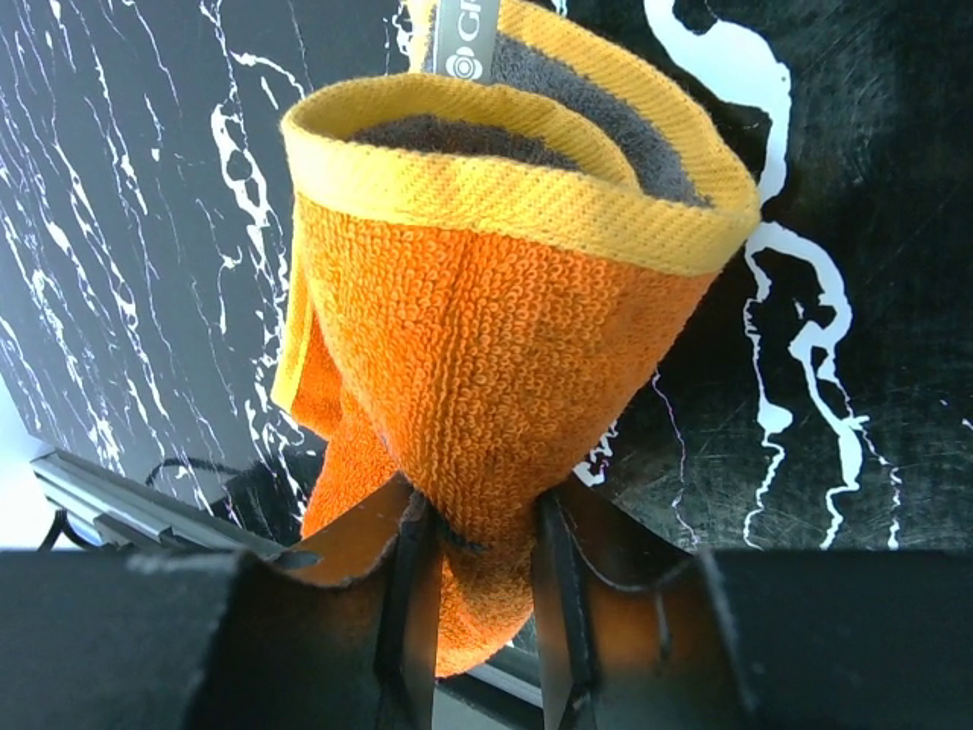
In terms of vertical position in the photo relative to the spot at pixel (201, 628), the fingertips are further up.
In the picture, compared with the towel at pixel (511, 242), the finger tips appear lower.
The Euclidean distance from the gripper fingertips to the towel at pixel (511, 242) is 7.9 cm.
